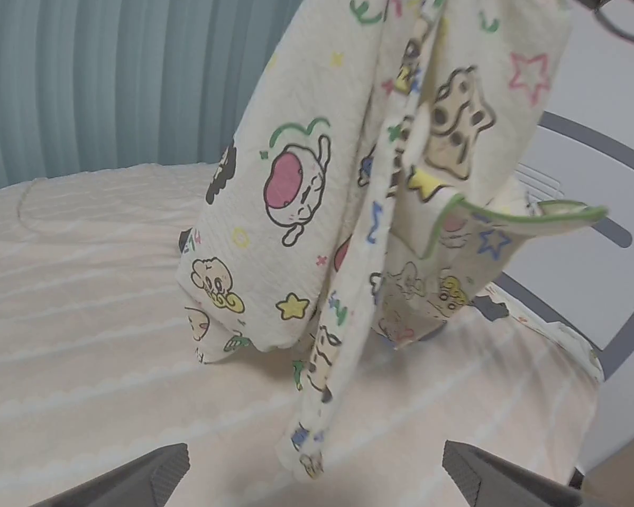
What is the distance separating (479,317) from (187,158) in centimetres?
149.9

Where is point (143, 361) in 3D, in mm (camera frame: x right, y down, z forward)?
(-193, 111, 253)

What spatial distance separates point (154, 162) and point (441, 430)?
1568 millimetres

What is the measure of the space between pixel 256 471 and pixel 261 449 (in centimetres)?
2.2

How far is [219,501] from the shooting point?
0.152m

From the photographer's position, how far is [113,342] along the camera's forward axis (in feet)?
0.864

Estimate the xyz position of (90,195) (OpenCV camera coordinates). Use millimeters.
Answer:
(-642, -196, 656)

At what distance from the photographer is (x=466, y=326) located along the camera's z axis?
447 mm

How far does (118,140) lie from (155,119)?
0.205 metres

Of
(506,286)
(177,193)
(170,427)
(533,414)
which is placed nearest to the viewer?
(170,427)

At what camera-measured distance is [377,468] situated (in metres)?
0.202

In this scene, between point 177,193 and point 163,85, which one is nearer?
point 177,193

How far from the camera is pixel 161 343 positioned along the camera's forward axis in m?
0.281

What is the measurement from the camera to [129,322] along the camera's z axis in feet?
0.978

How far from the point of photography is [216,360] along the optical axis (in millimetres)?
275

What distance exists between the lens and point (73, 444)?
0.498ft

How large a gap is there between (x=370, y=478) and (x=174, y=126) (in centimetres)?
157.4

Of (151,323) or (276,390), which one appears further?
(151,323)

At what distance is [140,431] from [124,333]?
0.135 meters

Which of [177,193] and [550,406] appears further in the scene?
[177,193]

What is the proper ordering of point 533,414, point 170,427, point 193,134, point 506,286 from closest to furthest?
point 170,427
point 533,414
point 506,286
point 193,134

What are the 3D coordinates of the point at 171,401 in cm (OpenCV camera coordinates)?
(-14.5, 13.9, 22.2)

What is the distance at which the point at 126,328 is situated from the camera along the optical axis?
0.288 meters
